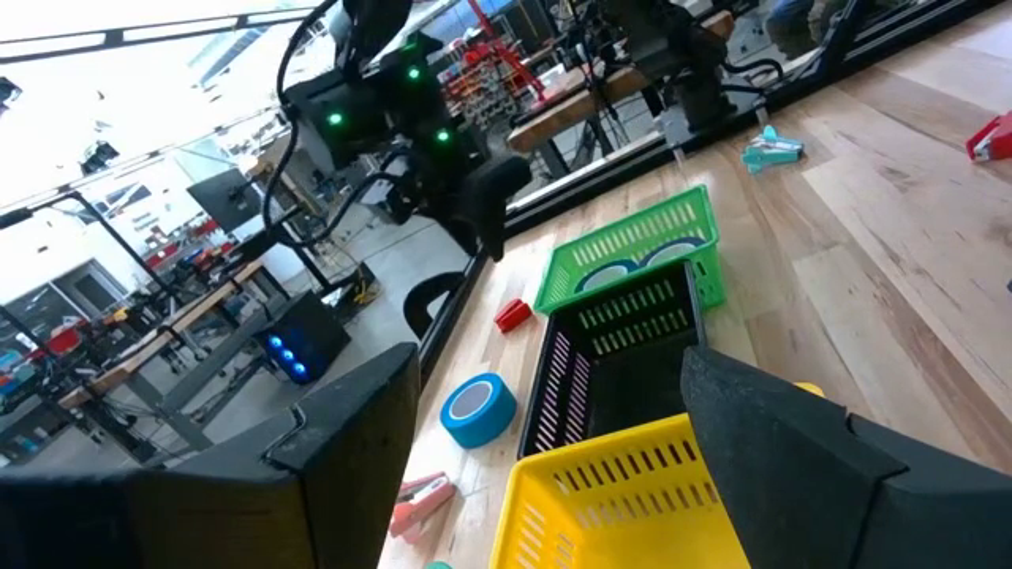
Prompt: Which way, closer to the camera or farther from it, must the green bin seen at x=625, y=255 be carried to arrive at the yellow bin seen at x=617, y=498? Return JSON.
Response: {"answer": "closer"}

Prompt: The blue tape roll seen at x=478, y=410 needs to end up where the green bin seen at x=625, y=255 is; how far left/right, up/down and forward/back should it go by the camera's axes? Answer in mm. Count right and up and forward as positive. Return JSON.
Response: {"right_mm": 134, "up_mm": 128, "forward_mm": 77}

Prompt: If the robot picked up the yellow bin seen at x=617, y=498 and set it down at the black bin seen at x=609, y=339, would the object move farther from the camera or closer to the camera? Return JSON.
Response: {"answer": "farther"}

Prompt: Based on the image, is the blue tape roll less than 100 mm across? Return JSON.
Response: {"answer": true}

